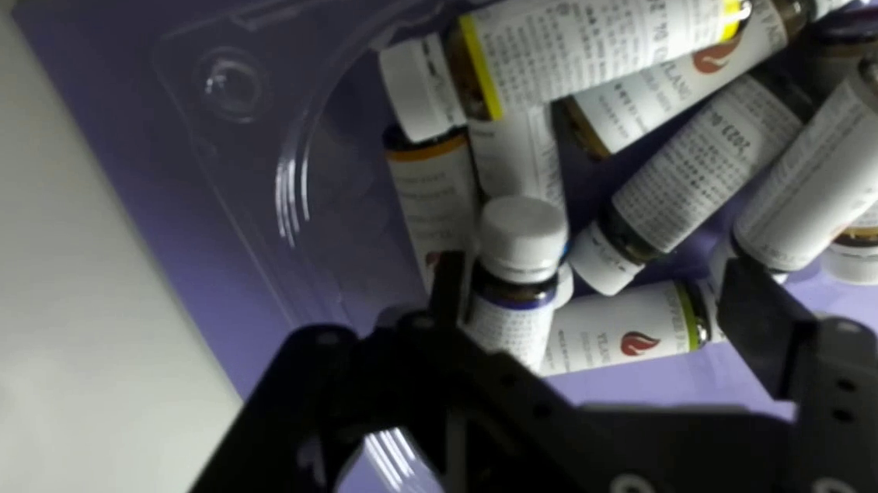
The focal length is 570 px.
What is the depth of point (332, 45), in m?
0.163
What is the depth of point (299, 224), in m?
0.190
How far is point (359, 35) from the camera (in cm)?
16.2
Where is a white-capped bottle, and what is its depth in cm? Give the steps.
Position in the image: (522, 226)
Edges: (473, 273), (556, 288)
Apparent size = sqrt((556 - 473)**2 + (288 - 273)**2) = 84 px
Real size ~ 2.3 cm
Distance = focal length * real size / apparent size = 570 * 2.3 / 84 = 15.6 cm
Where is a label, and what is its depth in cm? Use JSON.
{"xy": [646, 8], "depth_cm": 11.3}
